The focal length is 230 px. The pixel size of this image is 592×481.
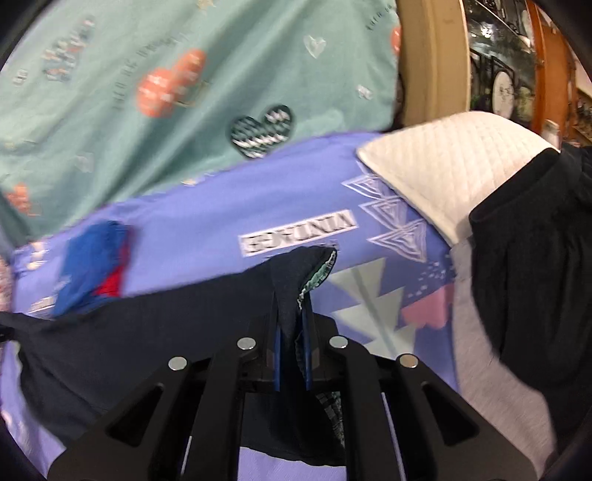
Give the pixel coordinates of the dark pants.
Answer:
(155, 333)

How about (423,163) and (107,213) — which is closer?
(423,163)

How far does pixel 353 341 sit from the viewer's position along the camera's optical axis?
7.9 centimetres

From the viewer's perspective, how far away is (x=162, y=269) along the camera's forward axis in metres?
0.309

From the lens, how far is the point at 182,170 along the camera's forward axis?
43.8 cm

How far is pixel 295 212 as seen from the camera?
1.168 ft

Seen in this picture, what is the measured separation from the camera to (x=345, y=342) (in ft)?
0.258

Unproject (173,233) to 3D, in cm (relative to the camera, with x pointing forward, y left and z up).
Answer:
(34.6, 20.1, 1.5)

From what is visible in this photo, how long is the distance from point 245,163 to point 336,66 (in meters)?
0.296

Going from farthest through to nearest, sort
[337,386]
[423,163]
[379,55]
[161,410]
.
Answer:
1. [379,55]
2. [423,163]
3. [337,386]
4. [161,410]

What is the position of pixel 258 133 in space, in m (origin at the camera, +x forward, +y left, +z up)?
(0.458, 0.078, 0.239)

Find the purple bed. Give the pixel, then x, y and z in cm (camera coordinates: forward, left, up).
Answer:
[207,222], at (35.2, 14.0, 3.2)

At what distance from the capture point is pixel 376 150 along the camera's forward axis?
1.237 feet

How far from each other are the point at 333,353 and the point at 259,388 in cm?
2.9

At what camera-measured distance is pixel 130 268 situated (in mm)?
313

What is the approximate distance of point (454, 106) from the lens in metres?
0.426

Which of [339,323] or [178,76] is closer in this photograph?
[339,323]

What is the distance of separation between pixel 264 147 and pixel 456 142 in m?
0.381

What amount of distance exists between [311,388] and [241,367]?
0.025m
